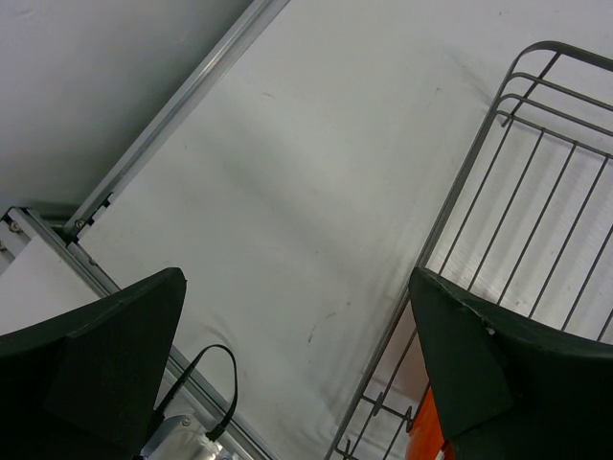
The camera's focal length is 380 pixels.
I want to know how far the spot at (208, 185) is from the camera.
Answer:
roughly 40.7 cm
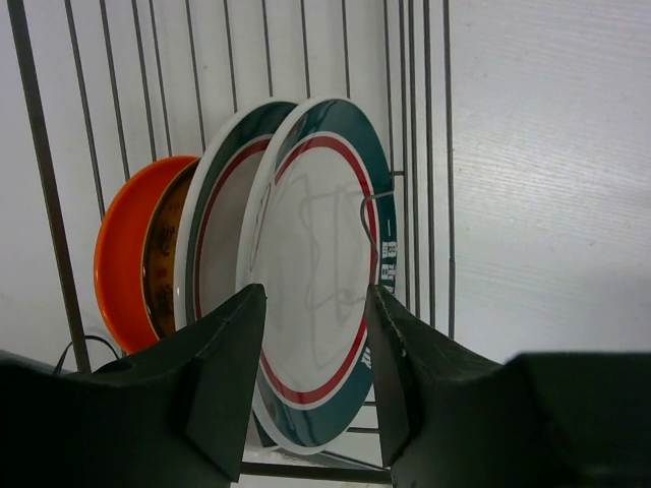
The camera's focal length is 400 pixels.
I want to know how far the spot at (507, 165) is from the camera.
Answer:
roughly 30.5 cm
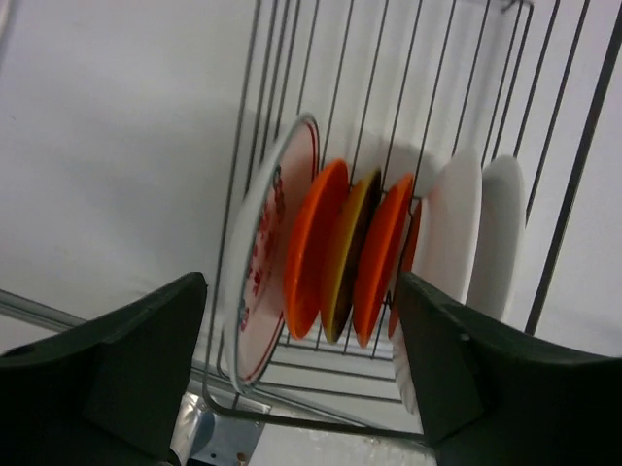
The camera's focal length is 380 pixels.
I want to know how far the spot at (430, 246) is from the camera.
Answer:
roughly 23.9 cm
